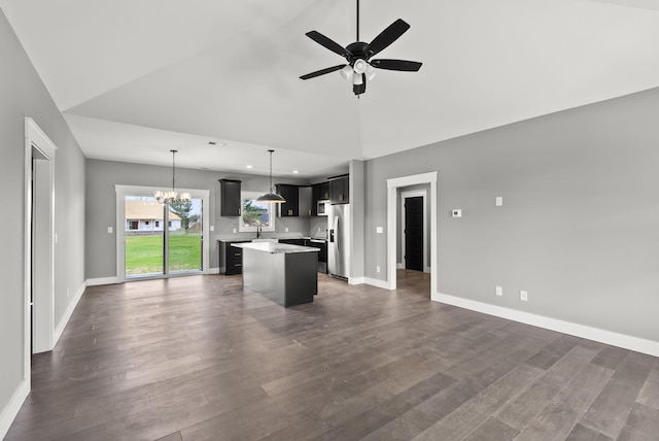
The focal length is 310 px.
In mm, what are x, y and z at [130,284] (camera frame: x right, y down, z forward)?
(-4126, 1333, 6316)

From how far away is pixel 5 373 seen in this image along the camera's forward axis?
1.97 meters

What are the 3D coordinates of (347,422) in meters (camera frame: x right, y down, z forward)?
(0.12, 1.34, 2.01)

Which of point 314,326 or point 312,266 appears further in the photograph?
point 312,266

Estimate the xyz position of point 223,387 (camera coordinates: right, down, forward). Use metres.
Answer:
(-0.84, 1.34, 2.44)

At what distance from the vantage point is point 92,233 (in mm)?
6359

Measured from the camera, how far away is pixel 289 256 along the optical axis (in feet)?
15.8

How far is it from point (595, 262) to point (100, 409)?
4836 mm

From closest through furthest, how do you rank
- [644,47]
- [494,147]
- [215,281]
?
[644,47], [494,147], [215,281]

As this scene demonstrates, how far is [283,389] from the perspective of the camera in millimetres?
2408

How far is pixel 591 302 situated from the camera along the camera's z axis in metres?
3.45

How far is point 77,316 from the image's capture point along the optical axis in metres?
4.23

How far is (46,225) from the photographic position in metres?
3.15

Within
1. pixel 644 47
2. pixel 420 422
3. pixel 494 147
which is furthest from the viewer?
pixel 494 147

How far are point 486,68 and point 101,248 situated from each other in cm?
756

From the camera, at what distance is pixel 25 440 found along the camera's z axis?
184 centimetres

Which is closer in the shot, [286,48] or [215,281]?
[286,48]

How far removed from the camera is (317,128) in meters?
4.83

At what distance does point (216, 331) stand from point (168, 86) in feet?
9.50

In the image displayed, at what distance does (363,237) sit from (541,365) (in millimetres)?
4020

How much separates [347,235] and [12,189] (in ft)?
16.8

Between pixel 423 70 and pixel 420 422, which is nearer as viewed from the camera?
pixel 420 422

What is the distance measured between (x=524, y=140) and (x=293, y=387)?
401 cm
